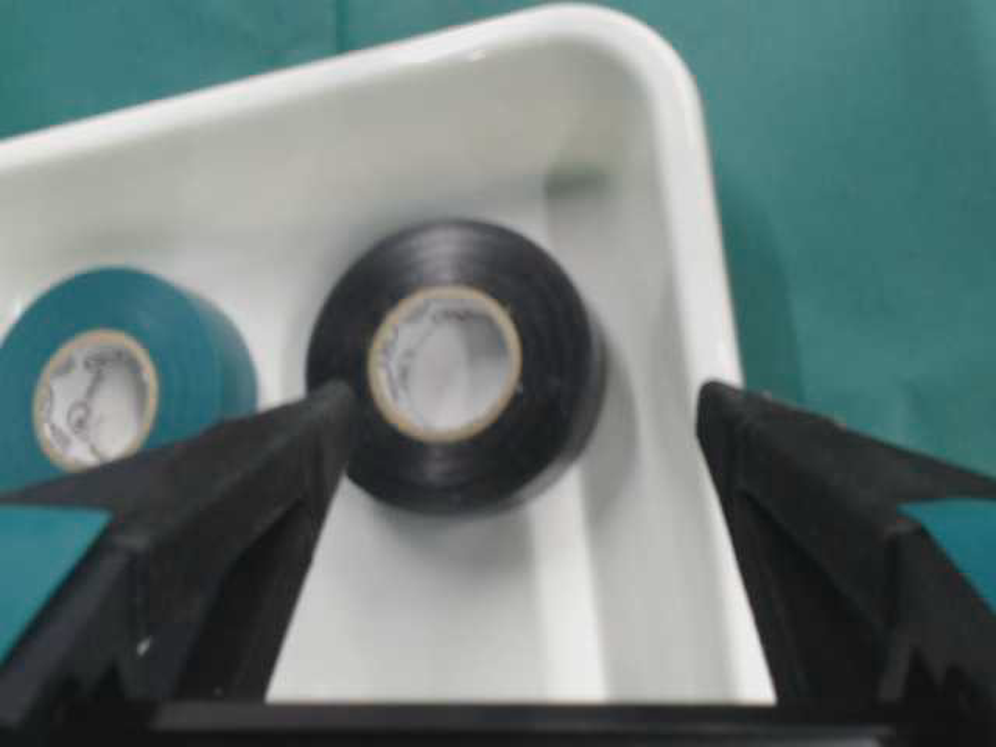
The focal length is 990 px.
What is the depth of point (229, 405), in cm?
24.6
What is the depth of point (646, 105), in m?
0.207
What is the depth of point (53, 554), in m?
0.092
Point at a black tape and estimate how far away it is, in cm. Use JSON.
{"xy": [500, 466], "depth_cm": 21.1}
